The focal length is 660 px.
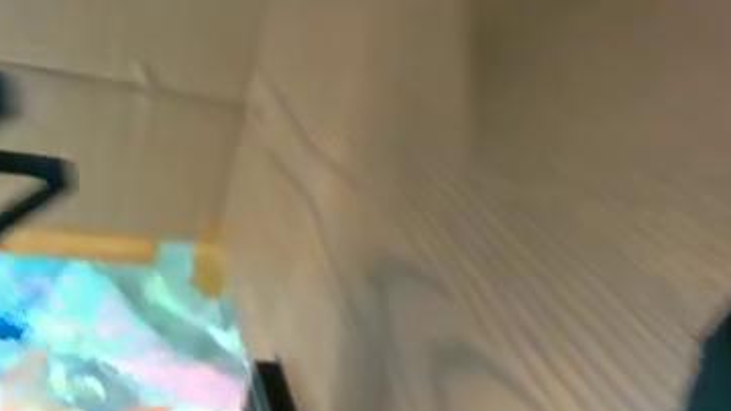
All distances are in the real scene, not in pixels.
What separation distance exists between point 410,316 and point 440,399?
0.188ft

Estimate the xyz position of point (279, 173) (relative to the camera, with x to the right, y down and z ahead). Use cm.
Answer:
(-8.6, -3.1, 67.1)

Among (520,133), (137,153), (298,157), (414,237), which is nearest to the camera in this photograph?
(520,133)

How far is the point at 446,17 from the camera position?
38.2 centimetres

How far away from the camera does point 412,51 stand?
0.420 m

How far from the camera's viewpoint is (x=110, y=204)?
884mm

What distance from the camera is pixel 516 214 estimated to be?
0.973 feet

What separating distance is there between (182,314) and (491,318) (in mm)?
768

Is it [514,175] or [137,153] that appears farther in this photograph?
[137,153]

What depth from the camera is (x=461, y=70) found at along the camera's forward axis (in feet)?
1.179

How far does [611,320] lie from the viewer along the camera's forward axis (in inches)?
9.27

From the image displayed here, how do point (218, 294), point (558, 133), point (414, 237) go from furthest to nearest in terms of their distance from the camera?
point (218, 294) > point (414, 237) > point (558, 133)

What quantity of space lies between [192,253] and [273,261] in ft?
1.102

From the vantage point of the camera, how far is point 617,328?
23.2 centimetres

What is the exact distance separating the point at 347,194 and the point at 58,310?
2.038 feet

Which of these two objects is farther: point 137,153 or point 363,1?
point 137,153

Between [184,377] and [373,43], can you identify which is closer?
[373,43]

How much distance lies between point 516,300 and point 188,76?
2.155 ft

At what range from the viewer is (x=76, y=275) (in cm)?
91.2

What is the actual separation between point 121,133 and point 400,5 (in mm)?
524

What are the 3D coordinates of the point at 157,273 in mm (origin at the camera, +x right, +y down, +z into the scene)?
(-300, 99, 949)

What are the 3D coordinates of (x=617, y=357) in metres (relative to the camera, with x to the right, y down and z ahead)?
(0.089, 0.054, 0.230)

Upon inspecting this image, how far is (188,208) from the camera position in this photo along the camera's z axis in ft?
3.006
